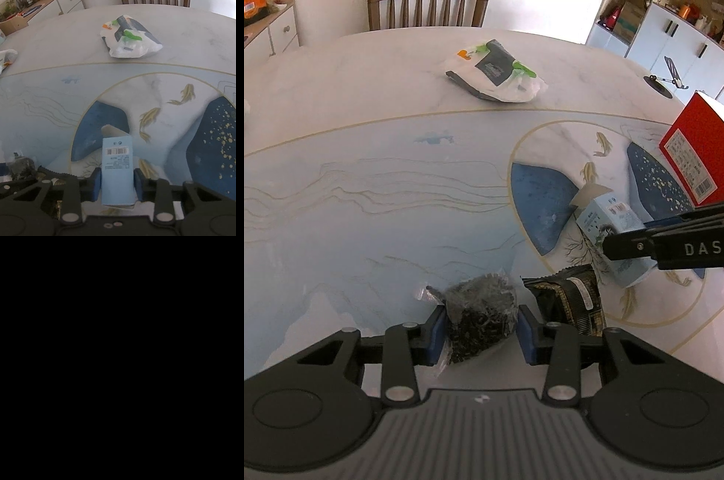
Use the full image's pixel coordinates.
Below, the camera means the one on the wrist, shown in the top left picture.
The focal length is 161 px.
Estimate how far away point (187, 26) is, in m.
0.284
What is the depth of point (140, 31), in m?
0.229
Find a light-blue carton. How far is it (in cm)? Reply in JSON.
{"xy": [116, 170], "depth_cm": 13.5}
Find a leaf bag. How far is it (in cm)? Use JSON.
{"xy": [22, 166], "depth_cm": 16.9}
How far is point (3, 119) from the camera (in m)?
0.259
